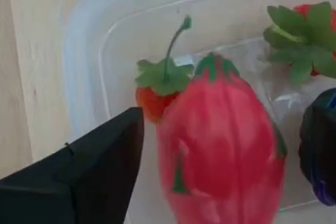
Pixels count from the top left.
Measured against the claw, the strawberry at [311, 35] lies right.
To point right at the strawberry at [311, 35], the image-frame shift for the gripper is up.
